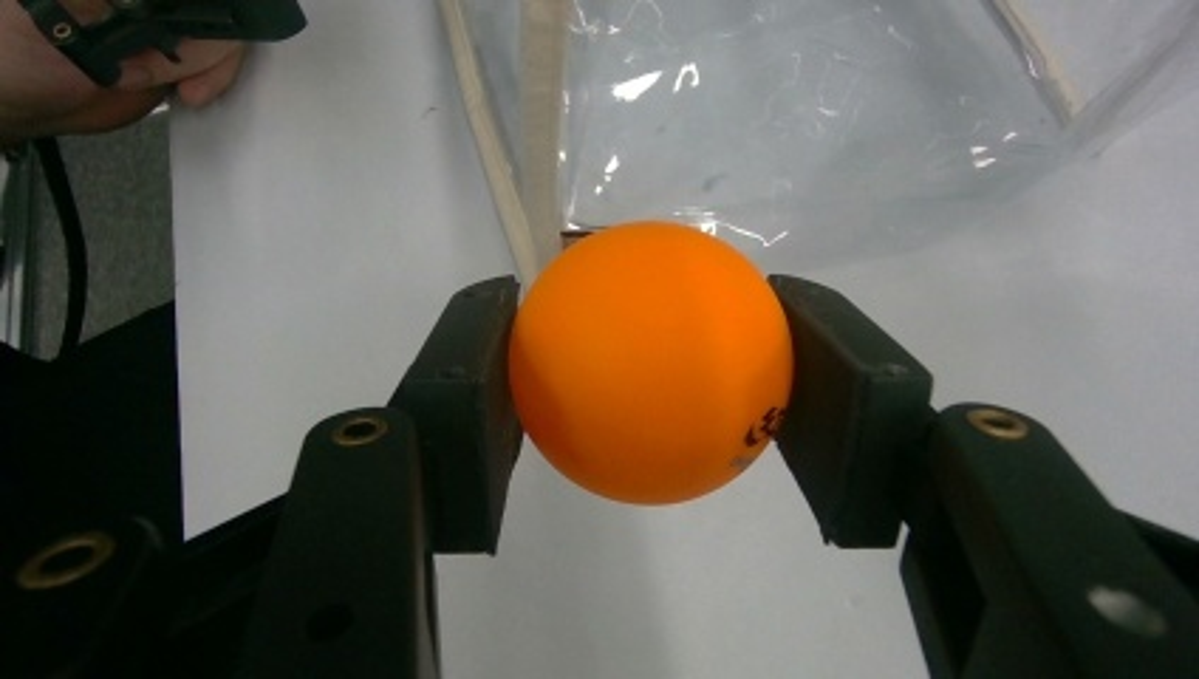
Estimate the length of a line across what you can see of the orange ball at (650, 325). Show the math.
True span ≈ 4.2 cm
Edges: (650, 222), (650, 502)
Apparent span = 502 − 222 = 280 px
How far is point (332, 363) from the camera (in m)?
0.261
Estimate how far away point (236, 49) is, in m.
0.298
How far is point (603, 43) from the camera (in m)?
0.295
